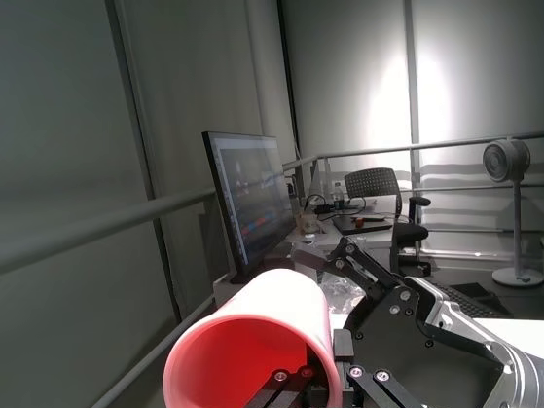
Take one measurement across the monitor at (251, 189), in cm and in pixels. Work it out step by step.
Actual span ≈ 35.2 cm
Endpoints: (238, 135), (267, 251)
Span in the image = sqrt((267 - 238)^2 + (251 - 135)^2) = 120 px
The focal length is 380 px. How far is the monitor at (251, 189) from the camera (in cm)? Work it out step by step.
Distance = focal length * actual span / span in the image = 380 * 35.2 / 120 = 111.5 cm
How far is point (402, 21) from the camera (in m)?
2.730
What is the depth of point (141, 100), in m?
1.192
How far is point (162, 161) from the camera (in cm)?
129.2
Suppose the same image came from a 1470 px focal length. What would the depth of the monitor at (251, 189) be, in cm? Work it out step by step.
Distance = focal length * actual span / span in the image = 1470 * 35.2 / 120 = 431.2 cm
